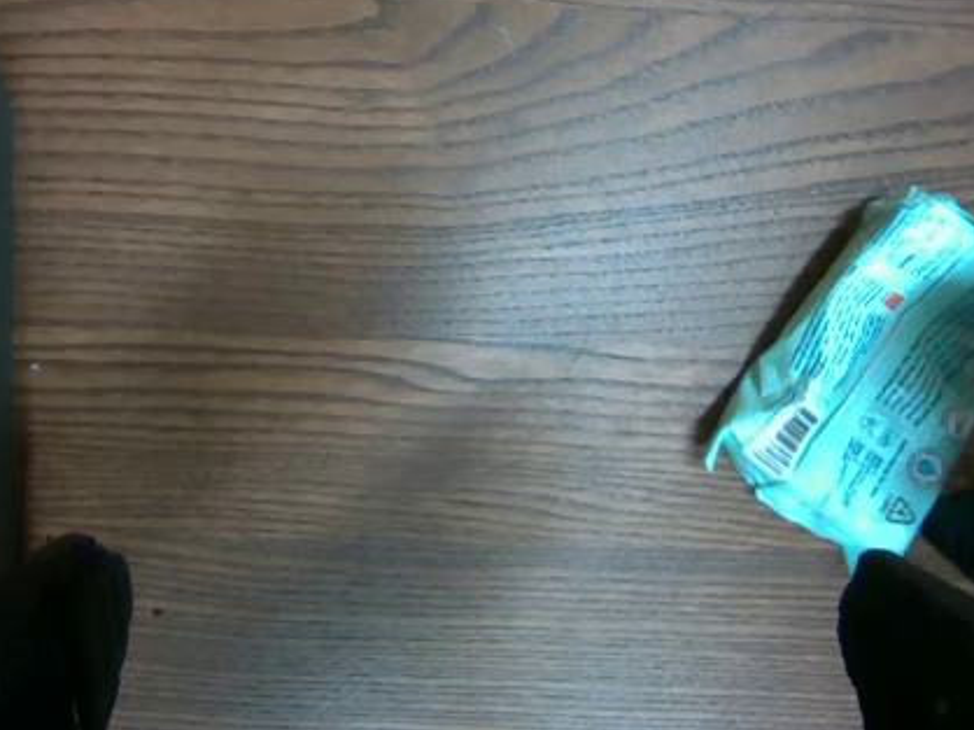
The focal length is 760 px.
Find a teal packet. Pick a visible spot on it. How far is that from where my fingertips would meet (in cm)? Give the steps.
Where the fingertips would meet: at (470, 584), depth ~ 9.5 cm
Teal packet: at (933, 311), depth ~ 24.9 cm
Forward = object depth - fingertip depth = 24.9 - 9.5 = 15.4 cm
Right of the fingertips ~ 15.2 cm
Down from the fingertips ~ -3.5 cm
Straight-line distance = sqrt(forward**2 + right**2 + down**2) = sqrt(15.4**2 + 15.2**2 + (-3.5)**2) = 21.9 cm
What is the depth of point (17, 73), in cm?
26.0
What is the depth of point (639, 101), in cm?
27.1
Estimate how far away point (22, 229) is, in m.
0.260
